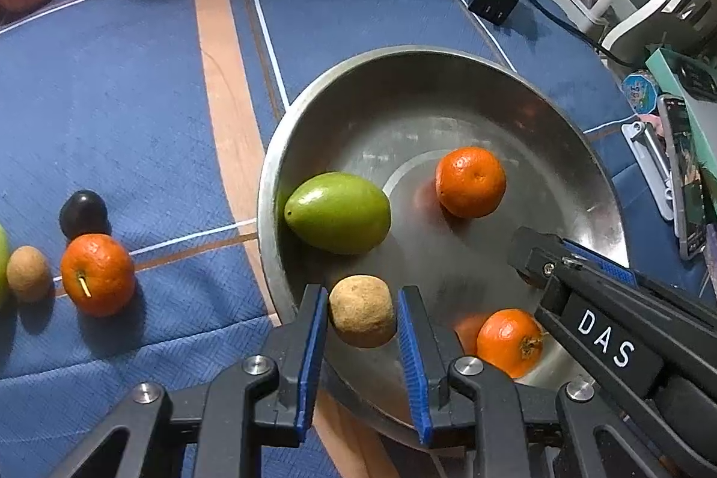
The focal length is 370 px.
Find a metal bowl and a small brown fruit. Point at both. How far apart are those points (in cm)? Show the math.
Metal bowl: at (562, 112), depth ≈ 23.0 cm
Small brown fruit: at (362, 310), depth ≈ 11.4 cm
Difference across the image ≈ 17.4 cm
Depth difference = 23.0 - 11.4 = 11.6 cm
Straight-line distance = sqrt(difference across the image^2 + depth difference^2) = sqrt(17.4^2 + 11.6^2) = 20.9 cm
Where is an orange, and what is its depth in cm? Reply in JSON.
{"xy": [97, 274], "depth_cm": 12.2}
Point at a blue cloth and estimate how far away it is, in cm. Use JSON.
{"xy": [81, 100], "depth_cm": 17.6}
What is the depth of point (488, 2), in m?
0.294
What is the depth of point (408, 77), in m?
0.218
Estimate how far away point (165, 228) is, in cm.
16.3
